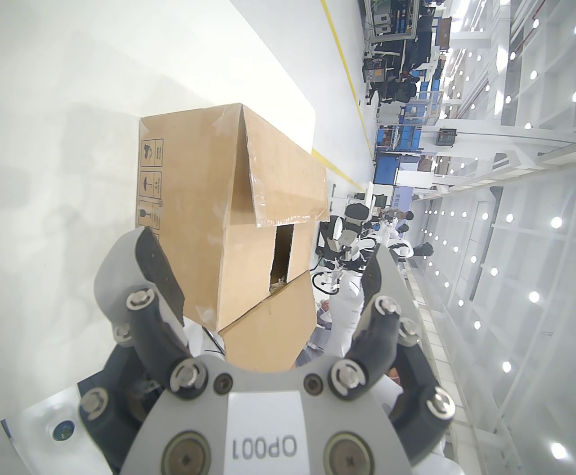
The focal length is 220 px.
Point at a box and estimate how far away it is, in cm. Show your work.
Location: (231, 198)
Endpoints: (231, 104), (231, 346)
Apparent span = 346 − 104 = 242 px
Physical span ≈ 25.3 cm
Distance from the camera = focal length × physical span / apparent span = 220 × 25.3 / 242 = 23.0 cm
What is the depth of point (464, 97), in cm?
587.0
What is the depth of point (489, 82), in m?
5.41
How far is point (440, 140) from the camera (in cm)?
637.2
